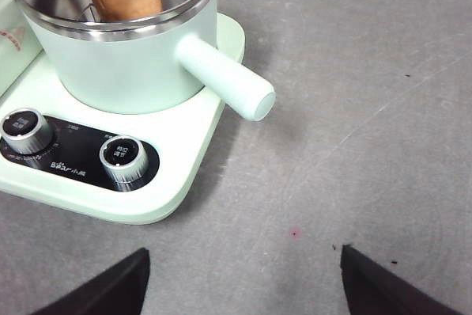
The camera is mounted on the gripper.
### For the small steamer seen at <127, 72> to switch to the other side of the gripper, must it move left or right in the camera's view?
right

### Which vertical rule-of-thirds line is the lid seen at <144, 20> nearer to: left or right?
left

